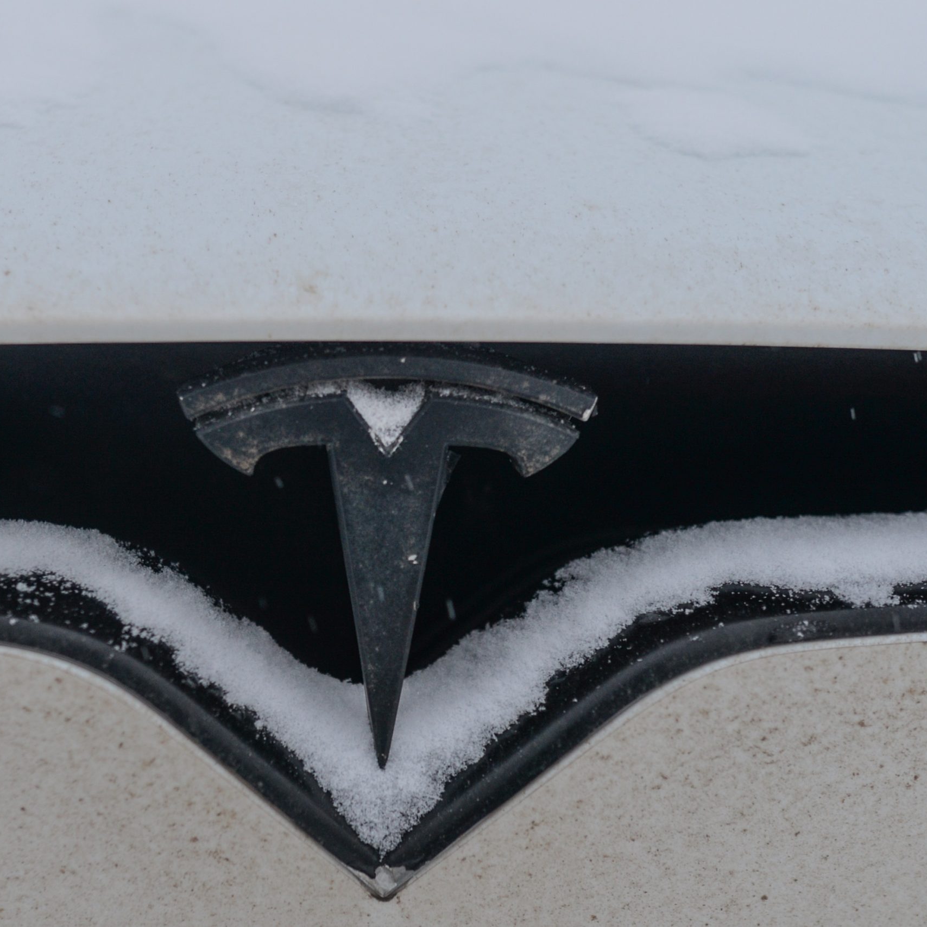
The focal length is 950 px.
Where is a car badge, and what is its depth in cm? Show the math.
Pixel: (388, 460)
Edges: (366, 348), (383, 764)
Size in pixels = √((383 − 366)² + (764 − 348)²) = 416 px
Actual size ≈ 9.3 cm
Distance from the camera = focal length × actual size ÷ size in pixels = 950 × 9.3 ÷ 416 = 21.2 cm
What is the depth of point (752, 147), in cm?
24.1
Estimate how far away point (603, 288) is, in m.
0.203
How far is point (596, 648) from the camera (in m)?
0.233
